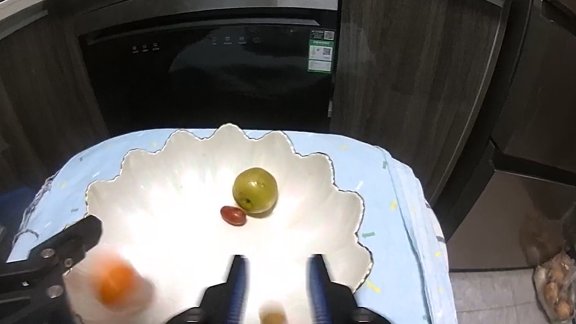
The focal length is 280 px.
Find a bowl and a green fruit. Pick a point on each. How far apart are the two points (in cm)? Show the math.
Bowl: pixel (159, 210), depth ≈ 30.5 cm
Green fruit: pixel (254, 187), depth ≈ 28.0 cm
Gap in the image plane ≈ 11.8 cm
Depth gap = 30.5 − 28.0 = 2.5 cm
Straight-line distance = √(gap in the image plane² + depth gap²) = √(11.8² + 2.5²) = 12.1 cm
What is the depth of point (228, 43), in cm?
46.9
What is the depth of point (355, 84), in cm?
49.6
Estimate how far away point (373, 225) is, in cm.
29.6
